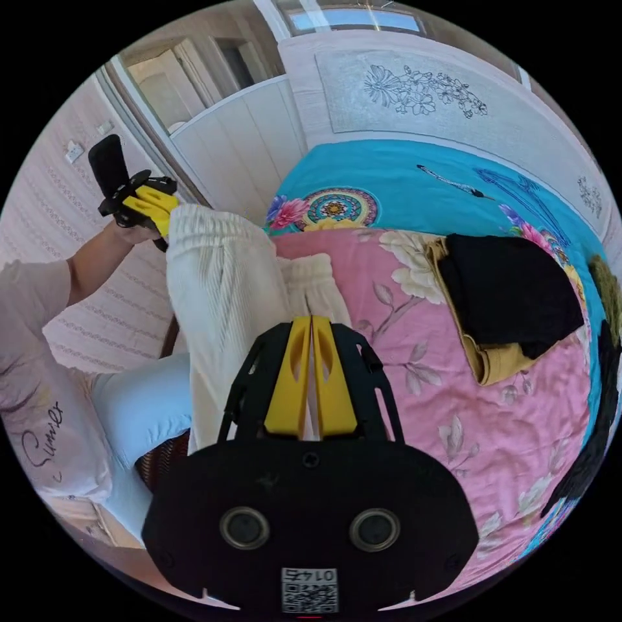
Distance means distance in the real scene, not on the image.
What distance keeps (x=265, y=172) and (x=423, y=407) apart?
3.288 feet

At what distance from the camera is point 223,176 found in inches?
28.12

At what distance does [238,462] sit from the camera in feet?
0.136

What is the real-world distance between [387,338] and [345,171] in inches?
15.95

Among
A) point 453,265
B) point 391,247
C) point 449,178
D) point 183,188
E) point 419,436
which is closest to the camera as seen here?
point 419,436

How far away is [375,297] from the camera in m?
0.208

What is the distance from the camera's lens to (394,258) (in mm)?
222

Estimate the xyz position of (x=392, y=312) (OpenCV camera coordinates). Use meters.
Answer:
(0.093, -0.006, 0.197)

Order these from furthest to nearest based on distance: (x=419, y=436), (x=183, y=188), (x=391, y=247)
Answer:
(x=183, y=188), (x=391, y=247), (x=419, y=436)

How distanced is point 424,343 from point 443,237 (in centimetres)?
16.3

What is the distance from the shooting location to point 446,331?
179 mm

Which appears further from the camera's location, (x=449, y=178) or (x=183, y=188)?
(x=183, y=188)

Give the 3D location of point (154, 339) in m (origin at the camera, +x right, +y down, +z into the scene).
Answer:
(-0.944, 0.133, 0.829)

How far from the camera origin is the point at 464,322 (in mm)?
170

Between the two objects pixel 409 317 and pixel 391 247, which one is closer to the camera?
pixel 409 317

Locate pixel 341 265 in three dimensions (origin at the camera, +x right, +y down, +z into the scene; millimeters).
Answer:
(39, -70, 237)

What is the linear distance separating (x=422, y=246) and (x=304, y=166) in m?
0.402

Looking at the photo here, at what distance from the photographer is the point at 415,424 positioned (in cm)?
14.9

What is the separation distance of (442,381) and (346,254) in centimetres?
20.2

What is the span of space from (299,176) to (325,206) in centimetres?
17.8

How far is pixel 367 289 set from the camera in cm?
21.4

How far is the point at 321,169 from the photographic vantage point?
37.3cm
